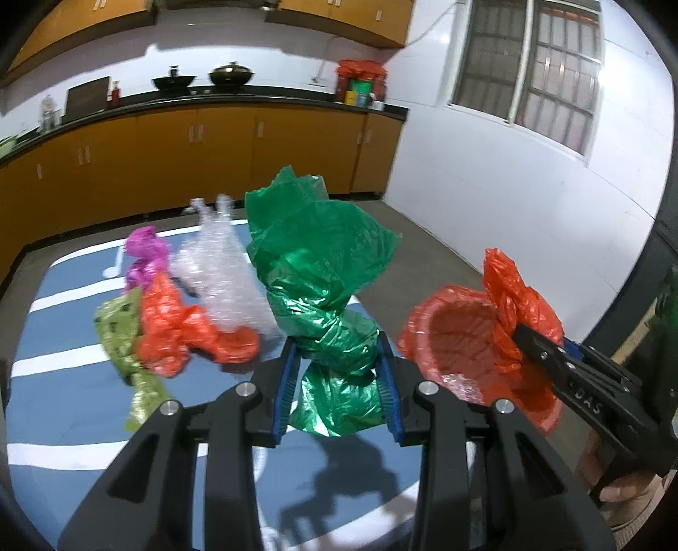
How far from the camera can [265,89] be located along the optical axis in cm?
159.0

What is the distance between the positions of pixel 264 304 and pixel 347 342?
17.1 centimetres

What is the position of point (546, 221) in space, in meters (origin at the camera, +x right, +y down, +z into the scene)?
(1.129, -0.300, 1.052)

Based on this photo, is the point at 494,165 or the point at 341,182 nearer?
the point at 494,165

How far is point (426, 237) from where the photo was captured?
1777 mm

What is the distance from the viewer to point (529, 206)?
112.6 centimetres

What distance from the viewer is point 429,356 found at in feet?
0.946

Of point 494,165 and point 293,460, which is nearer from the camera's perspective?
point 293,460

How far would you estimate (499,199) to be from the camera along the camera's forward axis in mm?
1287

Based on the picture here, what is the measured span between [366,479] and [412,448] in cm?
5.4

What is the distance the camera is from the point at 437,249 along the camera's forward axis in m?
1.665

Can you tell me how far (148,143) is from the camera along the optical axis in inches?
40.84

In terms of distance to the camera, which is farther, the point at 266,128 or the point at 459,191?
the point at 459,191

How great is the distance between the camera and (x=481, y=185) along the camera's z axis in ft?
4.521

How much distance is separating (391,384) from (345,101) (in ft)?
7.480

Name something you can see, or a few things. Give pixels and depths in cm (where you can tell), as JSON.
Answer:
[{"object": "crumpled green plastic bag", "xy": [322, 292], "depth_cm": 10.2}, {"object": "red basket", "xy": [445, 335], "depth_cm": 43.8}, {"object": "orange bag", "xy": [515, 296], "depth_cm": 16.2}, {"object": "blue white-striped table", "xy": [64, 382]}]

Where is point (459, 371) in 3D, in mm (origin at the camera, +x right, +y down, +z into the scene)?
(254, 197, 473)

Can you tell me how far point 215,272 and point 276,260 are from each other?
16.3cm
